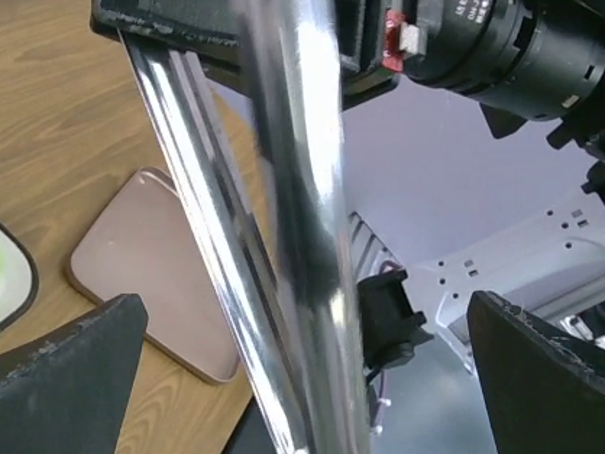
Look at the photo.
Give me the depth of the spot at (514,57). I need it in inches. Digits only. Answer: 9
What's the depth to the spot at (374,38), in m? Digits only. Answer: 0.18
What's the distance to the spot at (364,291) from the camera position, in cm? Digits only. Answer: 57
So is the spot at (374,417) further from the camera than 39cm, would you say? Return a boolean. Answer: true
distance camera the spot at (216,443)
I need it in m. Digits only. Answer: 0.49
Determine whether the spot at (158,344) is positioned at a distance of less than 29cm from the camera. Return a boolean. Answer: false
